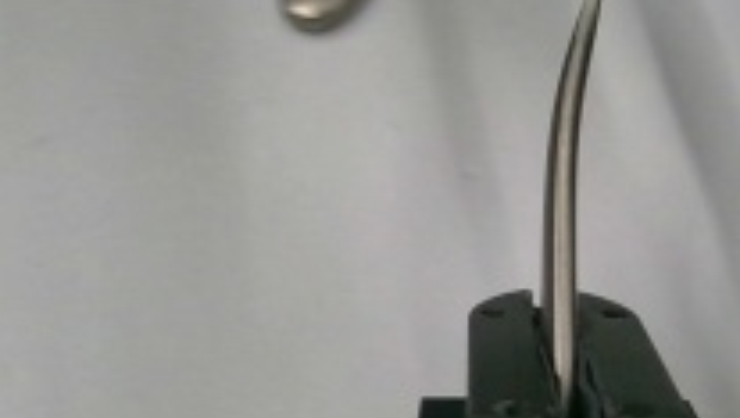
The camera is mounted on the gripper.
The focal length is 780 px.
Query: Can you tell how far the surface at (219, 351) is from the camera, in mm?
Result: 161 mm
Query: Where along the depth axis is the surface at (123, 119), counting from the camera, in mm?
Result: 196 mm
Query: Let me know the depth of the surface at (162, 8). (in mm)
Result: 210 mm
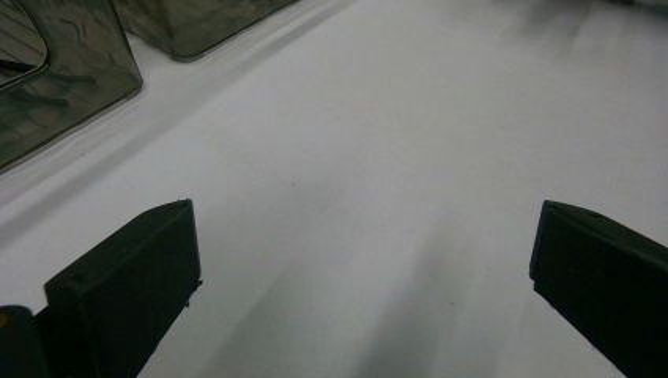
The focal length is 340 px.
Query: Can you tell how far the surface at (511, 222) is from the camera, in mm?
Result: 154 mm
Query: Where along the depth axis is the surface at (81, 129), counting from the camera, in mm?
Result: 159 mm
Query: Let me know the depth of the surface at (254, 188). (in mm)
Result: 150 mm
